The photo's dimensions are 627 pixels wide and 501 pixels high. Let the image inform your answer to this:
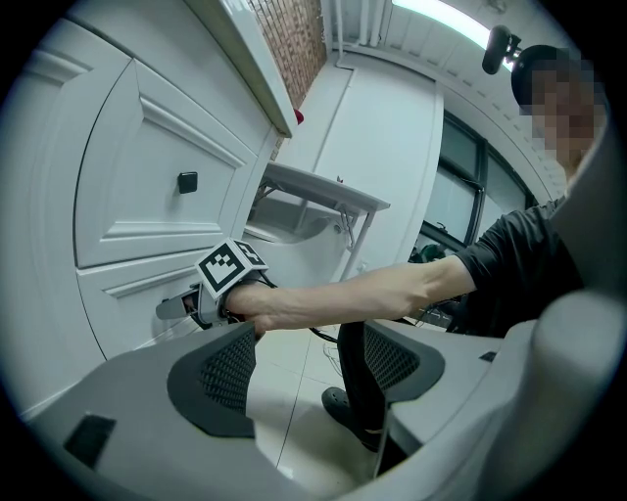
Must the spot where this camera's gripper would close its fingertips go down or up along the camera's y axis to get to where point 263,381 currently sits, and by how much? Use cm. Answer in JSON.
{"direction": "down", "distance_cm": 39.1}

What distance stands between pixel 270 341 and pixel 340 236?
59.7 cm

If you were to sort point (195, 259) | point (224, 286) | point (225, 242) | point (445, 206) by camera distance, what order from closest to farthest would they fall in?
point (224, 286) → point (225, 242) → point (195, 259) → point (445, 206)

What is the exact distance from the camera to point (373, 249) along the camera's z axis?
3.688ft

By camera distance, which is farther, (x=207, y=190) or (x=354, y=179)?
(x=354, y=179)

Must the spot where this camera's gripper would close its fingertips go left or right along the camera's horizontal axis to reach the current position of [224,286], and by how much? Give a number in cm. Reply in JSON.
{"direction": "left", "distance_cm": 12.1}

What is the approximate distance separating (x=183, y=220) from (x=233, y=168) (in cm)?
13.0

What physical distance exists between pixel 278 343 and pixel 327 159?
1.278 m

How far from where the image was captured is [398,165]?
1009 mm

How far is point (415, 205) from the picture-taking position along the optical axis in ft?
3.391

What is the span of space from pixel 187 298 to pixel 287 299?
0.147 metres

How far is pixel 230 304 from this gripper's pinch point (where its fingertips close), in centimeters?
14.3

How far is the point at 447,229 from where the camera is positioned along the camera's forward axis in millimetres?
1371

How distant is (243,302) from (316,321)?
10.5cm

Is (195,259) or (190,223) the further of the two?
(195,259)

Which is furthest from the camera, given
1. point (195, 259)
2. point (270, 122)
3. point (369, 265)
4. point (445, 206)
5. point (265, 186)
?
point (445, 206)

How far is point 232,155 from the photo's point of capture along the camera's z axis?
0.211 m

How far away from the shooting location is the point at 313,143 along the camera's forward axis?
1075 mm

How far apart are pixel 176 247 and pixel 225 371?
0.227 m

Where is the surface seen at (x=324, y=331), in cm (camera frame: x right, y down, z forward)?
(6.6, 47.1, 79.2)

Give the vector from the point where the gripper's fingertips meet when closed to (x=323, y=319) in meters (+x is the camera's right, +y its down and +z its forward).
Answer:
(0.007, 0.045, 0.088)

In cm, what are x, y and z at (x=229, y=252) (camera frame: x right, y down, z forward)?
(-11.5, 0.4, 18.7)

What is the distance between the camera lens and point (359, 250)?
27.38 inches

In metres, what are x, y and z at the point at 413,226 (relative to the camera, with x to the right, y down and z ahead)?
(0.813, -0.192, 1.057)

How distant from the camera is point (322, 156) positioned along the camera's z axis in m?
1.082

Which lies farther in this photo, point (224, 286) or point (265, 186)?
point (265, 186)

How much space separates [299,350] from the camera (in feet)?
1.926
